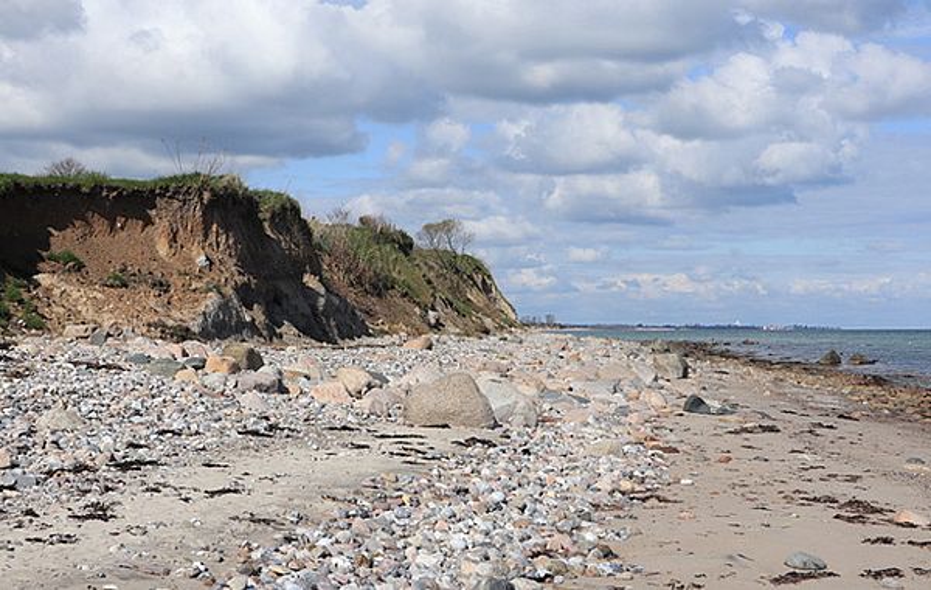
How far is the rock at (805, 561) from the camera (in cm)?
850.8
